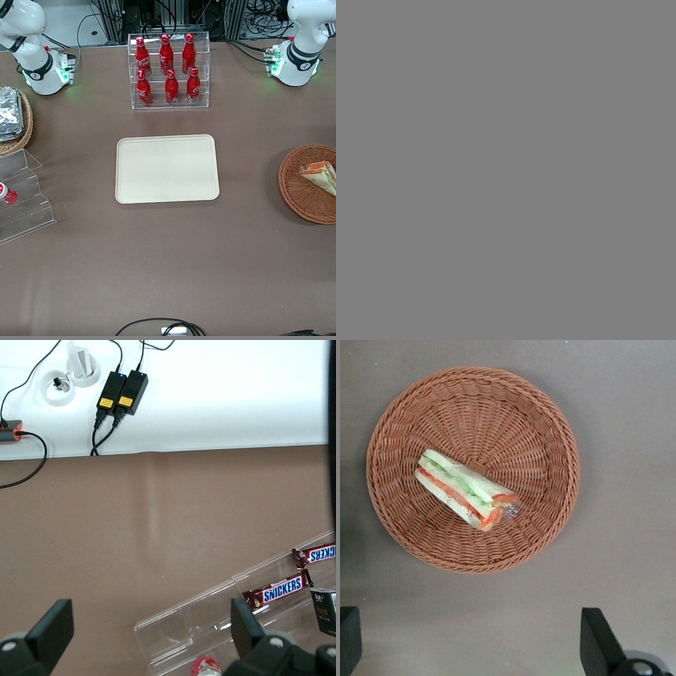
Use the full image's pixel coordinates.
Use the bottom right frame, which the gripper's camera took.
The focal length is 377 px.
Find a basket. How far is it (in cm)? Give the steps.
Pixel: (529, 429)
Edges: (366, 470), (579, 470)
Size in pixels = 579 - 366 = 213 px
True size: about 29.1 cm
Distance = focal length * true size / size in pixels = 377 * 29.1 / 213 = 51.5 cm
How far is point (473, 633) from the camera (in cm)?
65.8
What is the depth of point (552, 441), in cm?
52.7
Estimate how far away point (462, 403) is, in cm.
52.8
